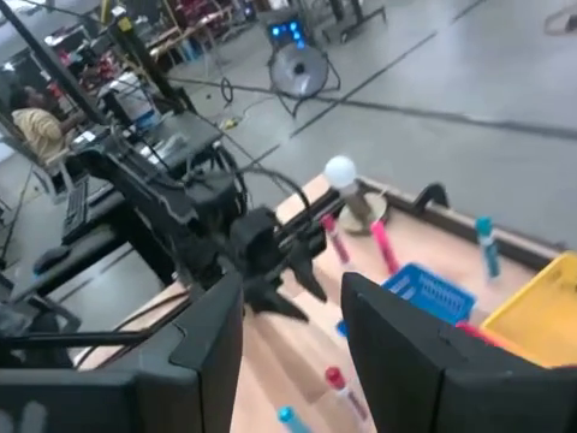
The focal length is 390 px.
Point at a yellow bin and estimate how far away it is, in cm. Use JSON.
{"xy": [564, 324], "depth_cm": 46.6}
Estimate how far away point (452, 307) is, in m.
0.530
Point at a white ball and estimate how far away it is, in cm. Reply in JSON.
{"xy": [340, 172], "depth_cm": 69.4}
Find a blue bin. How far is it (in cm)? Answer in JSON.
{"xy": [415, 284], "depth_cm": 57.8}
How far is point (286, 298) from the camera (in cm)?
46.5
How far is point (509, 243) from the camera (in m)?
0.571
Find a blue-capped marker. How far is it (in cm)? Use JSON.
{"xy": [286, 415], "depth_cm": 41.9}
